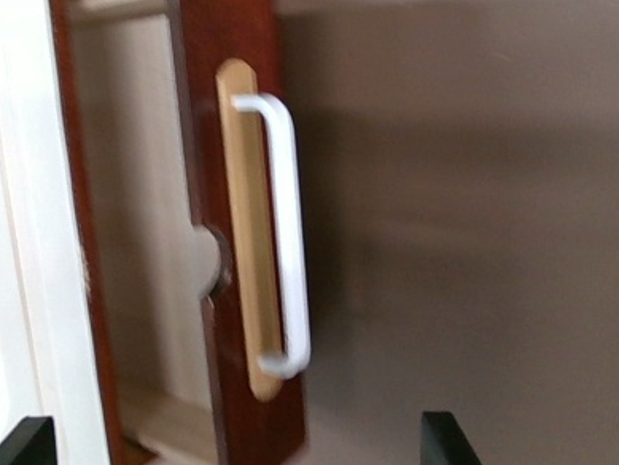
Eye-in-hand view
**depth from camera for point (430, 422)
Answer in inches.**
5.6

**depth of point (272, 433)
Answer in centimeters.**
44.9

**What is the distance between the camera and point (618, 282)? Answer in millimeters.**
400

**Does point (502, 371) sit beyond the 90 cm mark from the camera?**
no

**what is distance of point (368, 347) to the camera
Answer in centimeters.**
53.3

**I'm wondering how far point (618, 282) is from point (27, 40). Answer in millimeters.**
390

